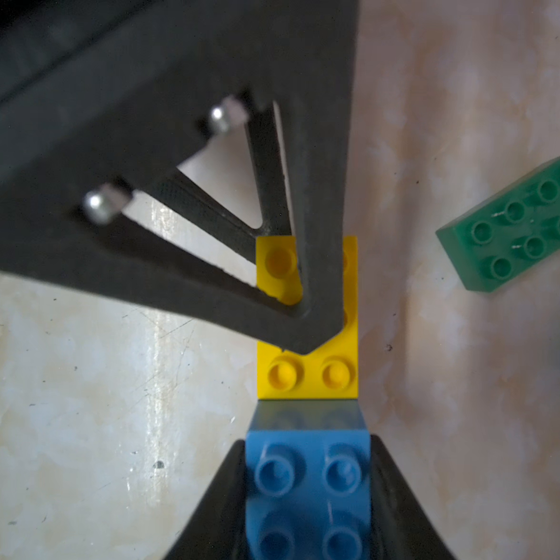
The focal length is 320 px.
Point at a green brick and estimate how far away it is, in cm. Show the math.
Pixel: (553, 205)
Endpoints: (504, 188), (546, 255)
Span in pixels = √((546 − 504)² + (255 − 188)²) = 79 px
Real span ≈ 3.2 cm
Distance from the camera = focal length × real span / span in pixels = 320 × 3.2 / 79 = 13.0 cm
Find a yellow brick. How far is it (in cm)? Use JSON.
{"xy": [321, 374], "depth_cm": 9.7}
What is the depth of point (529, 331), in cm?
15.8
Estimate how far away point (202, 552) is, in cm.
5.9
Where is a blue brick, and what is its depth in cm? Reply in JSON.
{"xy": [308, 439], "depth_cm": 8.1}
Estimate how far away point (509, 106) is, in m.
0.16
